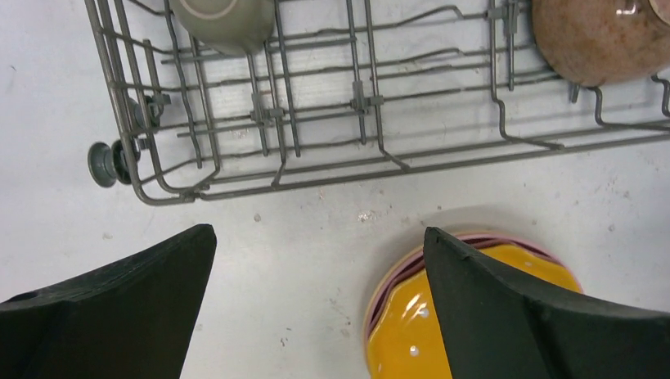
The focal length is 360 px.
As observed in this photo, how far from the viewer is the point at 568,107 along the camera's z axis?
31.4 cm

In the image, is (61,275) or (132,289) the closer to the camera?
(132,289)

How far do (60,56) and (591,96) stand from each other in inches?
17.67

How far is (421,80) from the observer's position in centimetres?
30.1

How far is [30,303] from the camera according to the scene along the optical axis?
0.220 ft

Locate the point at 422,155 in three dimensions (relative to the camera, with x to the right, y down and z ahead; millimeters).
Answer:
(78, -30, 316)

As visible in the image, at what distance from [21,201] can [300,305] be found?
26.6 cm

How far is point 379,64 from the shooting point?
294mm

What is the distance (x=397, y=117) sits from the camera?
1.007 feet

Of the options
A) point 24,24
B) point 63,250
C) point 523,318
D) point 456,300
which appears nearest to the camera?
point 523,318

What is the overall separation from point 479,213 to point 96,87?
0.352m

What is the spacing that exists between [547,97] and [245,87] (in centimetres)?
26.1

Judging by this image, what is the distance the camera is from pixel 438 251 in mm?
127

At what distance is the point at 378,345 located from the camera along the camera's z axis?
11.59 inches

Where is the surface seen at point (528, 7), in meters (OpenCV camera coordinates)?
(0.159, -0.149, 0.290)

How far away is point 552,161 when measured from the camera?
12.76 inches

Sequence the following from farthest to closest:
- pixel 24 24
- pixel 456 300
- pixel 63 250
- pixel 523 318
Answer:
pixel 63 250 → pixel 24 24 → pixel 456 300 → pixel 523 318

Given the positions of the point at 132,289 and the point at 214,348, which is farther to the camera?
the point at 214,348

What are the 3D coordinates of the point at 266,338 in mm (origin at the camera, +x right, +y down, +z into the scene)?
(-68, 148, 347)

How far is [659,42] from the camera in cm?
23.8

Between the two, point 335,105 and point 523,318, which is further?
point 335,105

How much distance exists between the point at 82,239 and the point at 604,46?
0.447 meters

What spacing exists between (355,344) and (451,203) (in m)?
0.169
